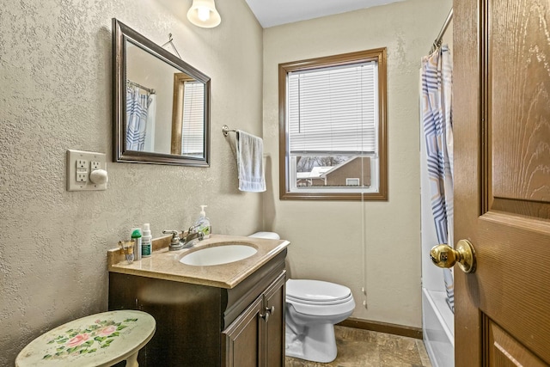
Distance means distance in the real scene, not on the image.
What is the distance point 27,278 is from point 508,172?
47.0 inches

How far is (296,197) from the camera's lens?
2.30 meters

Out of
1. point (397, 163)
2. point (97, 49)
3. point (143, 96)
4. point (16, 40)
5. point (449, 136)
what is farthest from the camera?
point (397, 163)

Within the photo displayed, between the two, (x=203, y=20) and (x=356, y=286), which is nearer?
(x=203, y=20)

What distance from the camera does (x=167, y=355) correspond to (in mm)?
934

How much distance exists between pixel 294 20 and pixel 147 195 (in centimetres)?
195

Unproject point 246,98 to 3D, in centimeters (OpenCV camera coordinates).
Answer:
(-22, -65, 210)

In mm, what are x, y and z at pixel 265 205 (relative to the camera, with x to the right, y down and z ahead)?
(-87, 197, 2402)

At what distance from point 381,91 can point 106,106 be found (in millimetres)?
1863

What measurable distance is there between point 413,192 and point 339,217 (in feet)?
1.90

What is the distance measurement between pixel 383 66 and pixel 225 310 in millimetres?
2048

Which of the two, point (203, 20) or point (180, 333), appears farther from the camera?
point (203, 20)

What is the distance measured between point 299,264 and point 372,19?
2048mm

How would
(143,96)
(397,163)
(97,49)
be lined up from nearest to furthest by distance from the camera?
(97,49), (143,96), (397,163)

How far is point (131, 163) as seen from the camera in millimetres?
1112

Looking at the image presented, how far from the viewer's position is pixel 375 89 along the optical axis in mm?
2168

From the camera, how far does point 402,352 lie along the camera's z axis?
6.07 feet

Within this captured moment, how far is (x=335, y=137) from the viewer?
89.7 inches

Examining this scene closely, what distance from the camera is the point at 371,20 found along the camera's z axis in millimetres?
2137

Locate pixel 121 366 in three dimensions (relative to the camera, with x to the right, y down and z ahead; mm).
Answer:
(-542, 647, 964)

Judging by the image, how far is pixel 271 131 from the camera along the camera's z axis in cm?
239

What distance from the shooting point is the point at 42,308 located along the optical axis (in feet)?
2.67

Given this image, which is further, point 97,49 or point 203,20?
point 203,20
